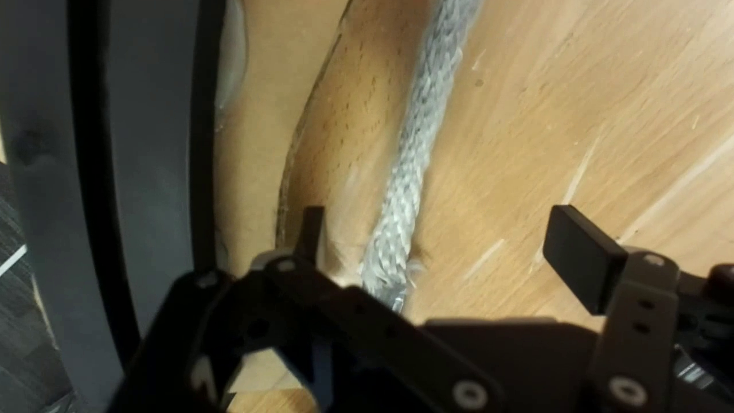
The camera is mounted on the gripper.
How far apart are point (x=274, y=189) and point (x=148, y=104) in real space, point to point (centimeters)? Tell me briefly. Around 5.4 centimeters.
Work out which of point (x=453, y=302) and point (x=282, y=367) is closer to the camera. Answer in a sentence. I'd say point (x=282, y=367).
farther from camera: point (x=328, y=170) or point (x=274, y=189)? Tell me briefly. Point (x=328, y=170), I'd say.
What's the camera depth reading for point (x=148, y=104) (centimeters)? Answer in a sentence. Point (x=148, y=104) sits about 13.7 centimeters away.
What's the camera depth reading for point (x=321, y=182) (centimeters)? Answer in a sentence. That's 22.3 centimeters.
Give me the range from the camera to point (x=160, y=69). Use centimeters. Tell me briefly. 13.2 centimeters or so.
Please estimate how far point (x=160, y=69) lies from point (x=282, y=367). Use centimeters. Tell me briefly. roughly 14.5 centimeters
